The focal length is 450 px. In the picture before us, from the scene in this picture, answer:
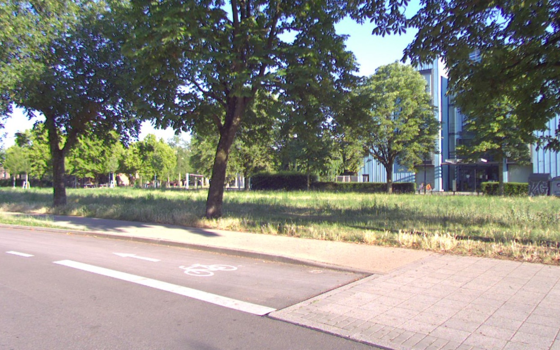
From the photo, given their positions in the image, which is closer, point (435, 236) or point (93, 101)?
point (435, 236)

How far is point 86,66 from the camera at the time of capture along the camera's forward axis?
19049mm

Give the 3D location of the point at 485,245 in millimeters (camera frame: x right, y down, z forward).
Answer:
(3647, 1213, 7914)

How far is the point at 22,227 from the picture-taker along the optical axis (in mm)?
13435

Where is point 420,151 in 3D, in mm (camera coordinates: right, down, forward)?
(10200, -1696, 32368)

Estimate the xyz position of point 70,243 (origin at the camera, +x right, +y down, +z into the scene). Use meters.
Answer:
(-4.76, 1.52, 10.31)

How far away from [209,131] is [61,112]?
735cm

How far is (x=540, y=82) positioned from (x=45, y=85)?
1582cm

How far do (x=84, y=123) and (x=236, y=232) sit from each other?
1159 centimetres

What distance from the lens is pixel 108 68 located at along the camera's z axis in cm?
1873

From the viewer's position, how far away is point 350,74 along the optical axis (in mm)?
12296

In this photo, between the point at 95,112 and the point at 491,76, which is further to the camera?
the point at 95,112

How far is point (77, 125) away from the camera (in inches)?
747

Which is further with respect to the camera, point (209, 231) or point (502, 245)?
point (209, 231)

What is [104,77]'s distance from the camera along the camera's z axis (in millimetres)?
18381

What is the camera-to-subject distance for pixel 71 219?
15.7 meters

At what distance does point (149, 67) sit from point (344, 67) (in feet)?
18.1

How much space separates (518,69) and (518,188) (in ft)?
92.0

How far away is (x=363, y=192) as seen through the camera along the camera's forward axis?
4030 cm

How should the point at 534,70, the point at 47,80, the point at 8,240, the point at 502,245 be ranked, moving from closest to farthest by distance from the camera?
the point at 502,245, the point at 534,70, the point at 8,240, the point at 47,80

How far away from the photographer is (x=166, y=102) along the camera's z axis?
41.7 feet

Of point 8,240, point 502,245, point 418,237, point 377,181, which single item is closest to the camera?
point 502,245

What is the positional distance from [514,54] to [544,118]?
2.22m
